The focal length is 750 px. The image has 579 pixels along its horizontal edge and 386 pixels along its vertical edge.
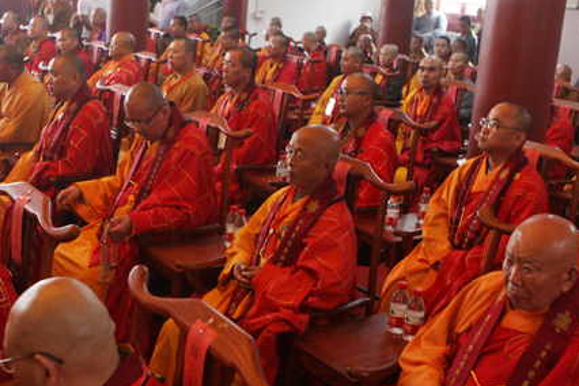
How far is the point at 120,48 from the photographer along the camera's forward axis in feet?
24.2

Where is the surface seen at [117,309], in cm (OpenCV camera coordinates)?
(-85, 57, 362)

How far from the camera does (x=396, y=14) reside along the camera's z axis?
10093mm

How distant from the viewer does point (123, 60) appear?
7.32 meters

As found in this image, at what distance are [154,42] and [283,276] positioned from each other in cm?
750

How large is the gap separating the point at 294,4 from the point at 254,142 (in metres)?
9.99

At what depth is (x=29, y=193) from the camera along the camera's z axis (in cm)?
256

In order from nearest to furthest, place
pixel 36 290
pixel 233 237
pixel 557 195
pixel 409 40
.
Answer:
pixel 36 290, pixel 233 237, pixel 557 195, pixel 409 40

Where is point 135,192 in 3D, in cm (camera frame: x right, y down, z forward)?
(-80, 0, 382)

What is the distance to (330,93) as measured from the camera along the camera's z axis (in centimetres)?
679

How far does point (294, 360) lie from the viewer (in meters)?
2.72

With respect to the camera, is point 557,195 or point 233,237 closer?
point 233,237

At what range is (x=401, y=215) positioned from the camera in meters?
4.37

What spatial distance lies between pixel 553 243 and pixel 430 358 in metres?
0.53

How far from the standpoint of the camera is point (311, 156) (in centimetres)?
293

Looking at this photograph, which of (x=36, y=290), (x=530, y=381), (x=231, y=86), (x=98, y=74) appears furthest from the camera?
(x=98, y=74)

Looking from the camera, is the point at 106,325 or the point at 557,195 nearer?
the point at 106,325

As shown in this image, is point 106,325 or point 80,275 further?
point 80,275

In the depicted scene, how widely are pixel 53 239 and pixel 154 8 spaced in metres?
11.2

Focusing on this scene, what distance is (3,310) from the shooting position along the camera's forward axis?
2166mm

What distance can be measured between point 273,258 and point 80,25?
8119 mm

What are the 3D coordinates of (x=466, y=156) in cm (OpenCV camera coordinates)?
(134, -27, 582)

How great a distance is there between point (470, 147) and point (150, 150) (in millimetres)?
2404
